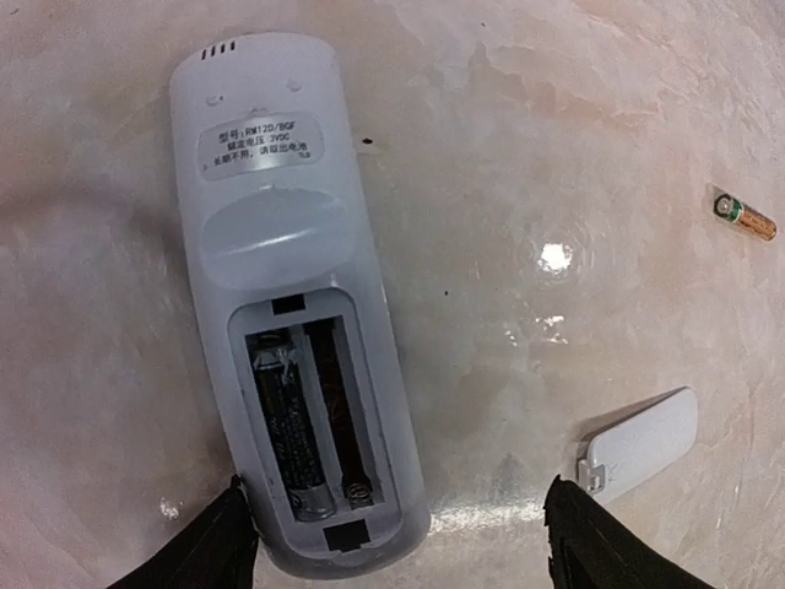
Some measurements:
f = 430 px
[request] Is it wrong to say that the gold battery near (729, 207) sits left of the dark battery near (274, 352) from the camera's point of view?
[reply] yes
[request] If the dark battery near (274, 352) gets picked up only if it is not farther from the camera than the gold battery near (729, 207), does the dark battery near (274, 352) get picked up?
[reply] yes
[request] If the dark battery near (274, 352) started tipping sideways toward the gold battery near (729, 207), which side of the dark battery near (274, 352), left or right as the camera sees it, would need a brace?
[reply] right
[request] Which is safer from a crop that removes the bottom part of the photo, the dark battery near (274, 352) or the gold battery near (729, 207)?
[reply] the gold battery
